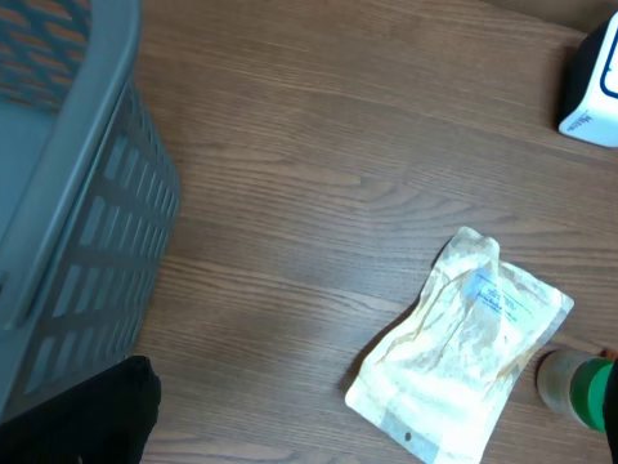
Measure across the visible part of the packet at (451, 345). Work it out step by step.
Real size ≈ 12.3 cm
Opposite edges: (410, 316), (511, 388)
Apparent size = √((511 - 410)² + (388 - 316)²) = 124 px
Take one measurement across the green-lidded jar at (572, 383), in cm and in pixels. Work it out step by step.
Real size ≈ 6.5 cm
Opposite edges: (569, 415), (576, 351)
Apparent size = √((576 - 569)² + (415 - 351)²) = 64 px
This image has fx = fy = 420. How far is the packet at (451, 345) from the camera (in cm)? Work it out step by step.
Distance from the camera = focal length × real size / apparent size = 420 × 12.3 / 124 = 41.7 cm
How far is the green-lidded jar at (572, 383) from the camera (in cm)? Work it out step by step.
Distance from the camera = focal length × real size / apparent size = 420 × 6.5 / 64 = 42.7 cm
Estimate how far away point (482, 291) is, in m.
0.429
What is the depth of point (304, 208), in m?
0.443
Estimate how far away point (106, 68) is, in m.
0.166
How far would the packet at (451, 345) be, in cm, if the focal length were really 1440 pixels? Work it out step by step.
Distance from the camera = focal length × real size / apparent size = 1440 × 12.3 / 124 = 142.8 cm
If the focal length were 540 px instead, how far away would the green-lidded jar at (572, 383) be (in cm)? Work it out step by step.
Distance from the camera = focal length × real size / apparent size = 540 × 6.5 / 64 = 54.8 cm
